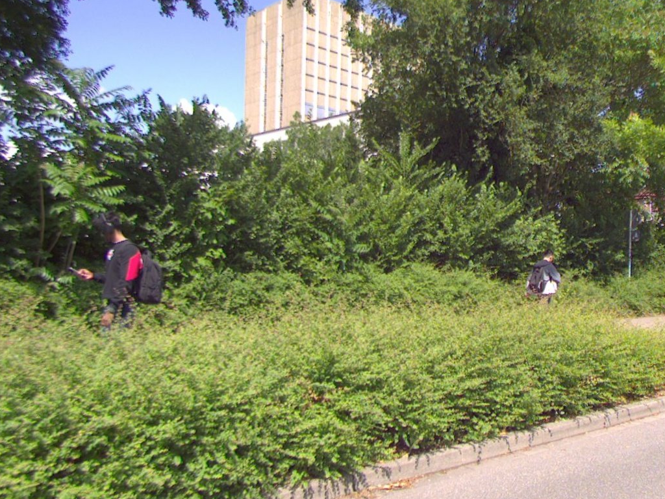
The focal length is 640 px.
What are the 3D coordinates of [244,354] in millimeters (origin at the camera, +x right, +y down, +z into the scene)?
(-674, 797, 5209)

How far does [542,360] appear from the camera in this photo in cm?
567

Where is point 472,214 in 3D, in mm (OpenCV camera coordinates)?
(3382, -820, 15257)

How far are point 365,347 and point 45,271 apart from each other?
631 cm

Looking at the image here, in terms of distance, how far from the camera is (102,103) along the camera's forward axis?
33.3ft

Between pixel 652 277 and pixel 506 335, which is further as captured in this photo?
pixel 652 277

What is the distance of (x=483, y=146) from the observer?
18349 mm

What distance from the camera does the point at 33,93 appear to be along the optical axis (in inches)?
367

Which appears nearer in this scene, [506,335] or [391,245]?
[506,335]

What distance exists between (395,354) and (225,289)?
625cm

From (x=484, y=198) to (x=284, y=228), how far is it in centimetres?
514

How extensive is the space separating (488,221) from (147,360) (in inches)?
459

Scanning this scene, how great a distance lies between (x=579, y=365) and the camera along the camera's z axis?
5892mm

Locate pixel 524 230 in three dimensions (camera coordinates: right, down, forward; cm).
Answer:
(493, -46, 1610)

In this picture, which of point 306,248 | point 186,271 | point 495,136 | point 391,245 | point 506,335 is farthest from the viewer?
point 495,136

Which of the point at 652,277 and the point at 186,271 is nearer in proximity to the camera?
the point at 186,271

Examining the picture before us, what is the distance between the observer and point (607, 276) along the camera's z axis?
18333 mm

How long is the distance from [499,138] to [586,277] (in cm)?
464

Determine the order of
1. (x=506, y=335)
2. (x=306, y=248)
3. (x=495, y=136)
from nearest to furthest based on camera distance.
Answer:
(x=506, y=335) < (x=306, y=248) < (x=495, y=136)

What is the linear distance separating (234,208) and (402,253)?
3.86 metres

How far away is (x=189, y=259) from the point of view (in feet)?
36.4

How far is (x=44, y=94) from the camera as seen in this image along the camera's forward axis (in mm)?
9382

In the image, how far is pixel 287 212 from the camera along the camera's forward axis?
12366 mm
